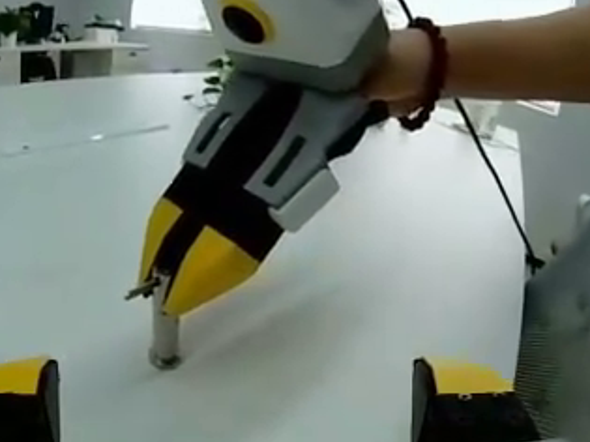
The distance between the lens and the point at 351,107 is 17.0 centimeters.
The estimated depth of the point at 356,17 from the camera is 14.9 centimeters.
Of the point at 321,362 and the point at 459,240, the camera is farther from the point at 459,240.
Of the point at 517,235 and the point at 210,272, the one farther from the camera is the point at 517,235.
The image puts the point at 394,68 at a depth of 19.1 centimeters.
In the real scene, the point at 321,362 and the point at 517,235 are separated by 38.9 centimeters, point to point.
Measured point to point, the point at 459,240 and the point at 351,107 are 31.5 centimeters apart.
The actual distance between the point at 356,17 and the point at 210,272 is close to 12.6 centimeters.
